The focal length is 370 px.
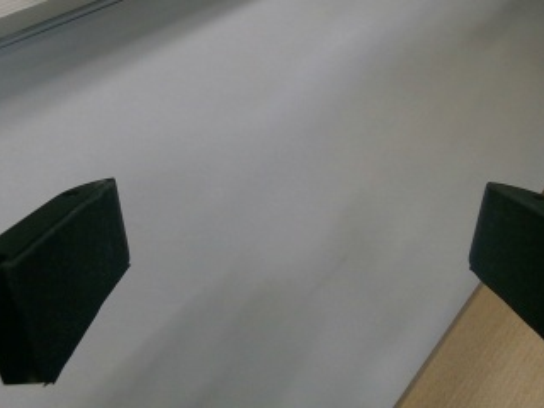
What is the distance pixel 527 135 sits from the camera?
0.195 m

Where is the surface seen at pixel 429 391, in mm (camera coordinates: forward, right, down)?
(138, 59, 71)

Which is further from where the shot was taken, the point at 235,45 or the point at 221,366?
the point at 235,45

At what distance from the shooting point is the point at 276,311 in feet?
0.443

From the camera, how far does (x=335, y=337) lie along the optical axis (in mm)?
132

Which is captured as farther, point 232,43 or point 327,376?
point 232,43

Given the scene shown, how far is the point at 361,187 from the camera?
16.8 cm

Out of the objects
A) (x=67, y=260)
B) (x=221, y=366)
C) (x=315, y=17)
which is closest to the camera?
(x=67, y=260)

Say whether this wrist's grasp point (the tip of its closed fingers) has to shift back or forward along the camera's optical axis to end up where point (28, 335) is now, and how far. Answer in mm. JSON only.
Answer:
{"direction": "back", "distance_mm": 50}

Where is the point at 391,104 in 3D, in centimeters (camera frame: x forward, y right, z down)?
(19.8, 6.5, -5.4)

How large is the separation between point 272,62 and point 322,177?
0.083 meters

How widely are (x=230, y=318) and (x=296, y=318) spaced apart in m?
0.024

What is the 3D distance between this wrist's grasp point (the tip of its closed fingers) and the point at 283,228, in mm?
44

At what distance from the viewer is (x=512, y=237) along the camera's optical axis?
3.22 inches

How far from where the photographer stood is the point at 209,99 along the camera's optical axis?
191mm

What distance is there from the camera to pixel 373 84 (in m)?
0.206

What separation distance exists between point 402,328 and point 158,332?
0.288ft

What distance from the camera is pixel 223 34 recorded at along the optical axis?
219 mm

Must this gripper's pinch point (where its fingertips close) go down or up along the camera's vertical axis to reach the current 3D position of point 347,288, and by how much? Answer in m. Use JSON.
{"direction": "down", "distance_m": 0.030}

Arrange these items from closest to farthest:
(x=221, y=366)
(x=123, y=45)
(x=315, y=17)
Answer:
(x=221, y=366) → (x=123, y=45) → (x=315, y=17)

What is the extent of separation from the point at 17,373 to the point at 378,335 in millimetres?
110

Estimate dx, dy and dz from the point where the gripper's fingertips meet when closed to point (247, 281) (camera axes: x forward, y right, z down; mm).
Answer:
(29, -20, 27)

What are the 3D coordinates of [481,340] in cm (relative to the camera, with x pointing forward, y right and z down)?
(15.0, 8.6, 5.6)

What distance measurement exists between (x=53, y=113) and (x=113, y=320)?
0.110 meters

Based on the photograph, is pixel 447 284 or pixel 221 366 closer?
pixel 221 366

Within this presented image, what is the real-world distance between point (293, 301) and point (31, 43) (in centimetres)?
19.9

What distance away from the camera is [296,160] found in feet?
0.569
